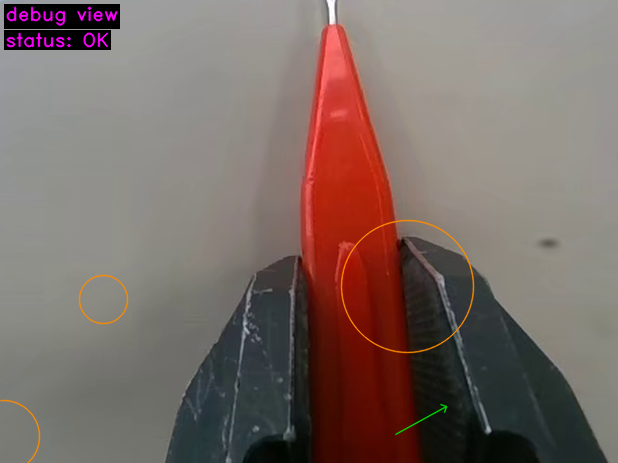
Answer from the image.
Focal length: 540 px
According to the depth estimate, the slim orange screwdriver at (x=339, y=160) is 10 centimeters from the camera.
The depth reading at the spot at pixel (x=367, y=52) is 12 centimeters.
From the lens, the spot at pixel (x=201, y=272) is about 10 centimeters away.
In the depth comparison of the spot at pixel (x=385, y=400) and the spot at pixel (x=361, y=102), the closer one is the spot at pixel (x=385, y=400).
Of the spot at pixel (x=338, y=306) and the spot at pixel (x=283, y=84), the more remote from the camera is the spot at pixel (x=283, y=84).
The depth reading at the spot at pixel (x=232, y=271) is 10 centimeters.
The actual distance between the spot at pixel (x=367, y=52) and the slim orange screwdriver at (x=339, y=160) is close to 4 centimeters.
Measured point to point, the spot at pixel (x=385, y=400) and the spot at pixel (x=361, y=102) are 6 centimeters apart.
